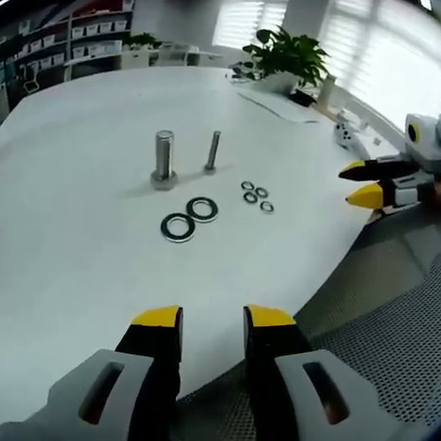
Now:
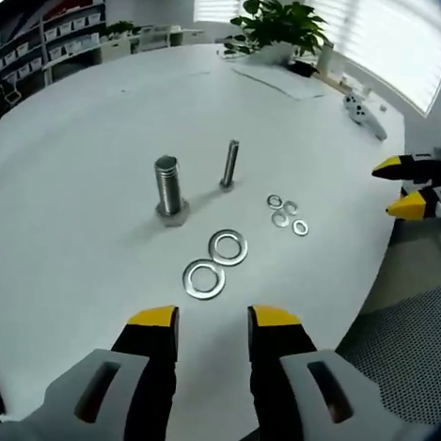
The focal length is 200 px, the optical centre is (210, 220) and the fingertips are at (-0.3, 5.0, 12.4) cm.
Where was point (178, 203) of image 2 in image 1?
[167, 170]
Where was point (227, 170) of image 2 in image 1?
[210, 155]
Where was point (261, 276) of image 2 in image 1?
[227, 234]
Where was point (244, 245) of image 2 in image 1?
[216, 210]
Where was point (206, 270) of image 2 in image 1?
[181, 222]
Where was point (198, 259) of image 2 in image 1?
[177, 213]
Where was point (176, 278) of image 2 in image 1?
[155, 224]
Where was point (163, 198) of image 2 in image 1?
[158, 164]
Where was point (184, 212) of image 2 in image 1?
[172, 181]
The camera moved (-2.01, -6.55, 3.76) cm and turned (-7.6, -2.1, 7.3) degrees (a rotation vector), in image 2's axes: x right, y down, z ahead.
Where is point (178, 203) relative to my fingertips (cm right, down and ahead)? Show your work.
Same point in image 1: (167, 170)
Lens distortion: small
Without the rotation = (167, 170) rotated by (7.6, 2.1, -7.3) degrees = (165, 147)
Shift in y = 147 − 203 = -56 px
Pixels from centre = 147 − 220 = -73 px
Depth = (focal length × move down − pixels from centre × move ahead) ÷ shift = (200 × (-6.55) − (-73) × 3.76) ÷ (-56) = (-1310 − (-274.48)) ÷ (-56) = -1035.52 ÷ (-56) = 18.5 cm
Right of the camera = (x − centre x) × depth ÷ focal length = (178 − 210) × 18.5 ÷ 200 = -3.0 cm
Down from the camera = (y − centre y) × depth ÷ focal length = (203 − 220) × 18.5 ÷ 200 = -1.6 cm
From the fingertips = (right, down, depth) − fingertips = (-3.0, -1.6, 18.5) − (-0.3, 5.0, 12.4) = (-2.7, -6.6, 6.1) cm
Between the fingers? no
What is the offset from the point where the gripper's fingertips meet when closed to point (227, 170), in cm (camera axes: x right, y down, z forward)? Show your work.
Same point in image 1: (210, 155)
Lens distortion: small
Without the rotation = (210, 155) rotated by (7.6, 2.1, -7.3) degrees = (207, 124)
Shift in y = 124 − 170 = -46 px
Pixels from centre = 124 − 220 = -96 px
Depth = (focal length × move down − pixels from centre × move ahead) ÷ shift = (200 × (-6.55) − (-96) × 3.76) ÷ (-46) = (-1310 − (-360.96)) ÷ (-46) = -949.04 ÷ (-46) = 20.6 cm
Right of the camera = (x − centre x) × depth ÷ focal length = (227 − 210) × 20.6 ÷ 200 = 1.8 cm
Down from the camera = (y − centre y) × depth ÷ focal length = (170 − 220) × 20.6 ÷ 200 = -5.2 cm
From the fingertips = (right, down, depth) − fingertips = (1.8, -5.2, 20.6) − (-0.3, 5.0, 12.4) = (2.1, -10.2, 8.2) cm
Between the fingers? no
